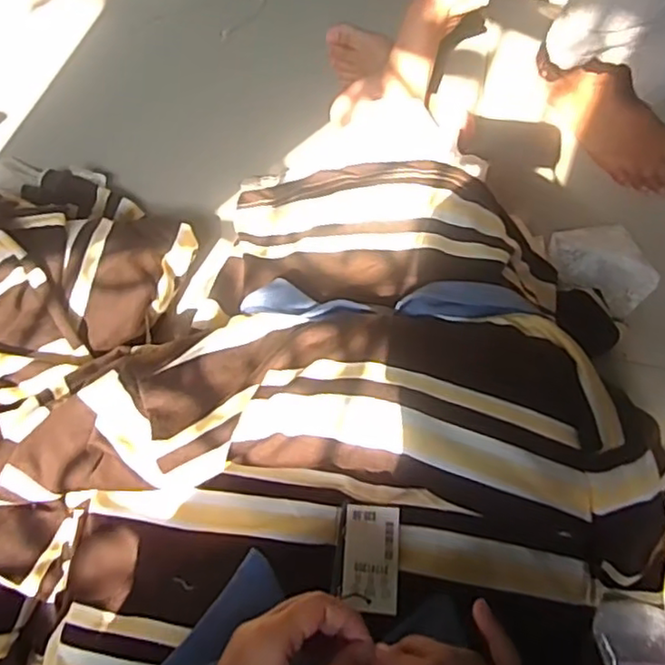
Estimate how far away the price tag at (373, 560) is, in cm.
41.9
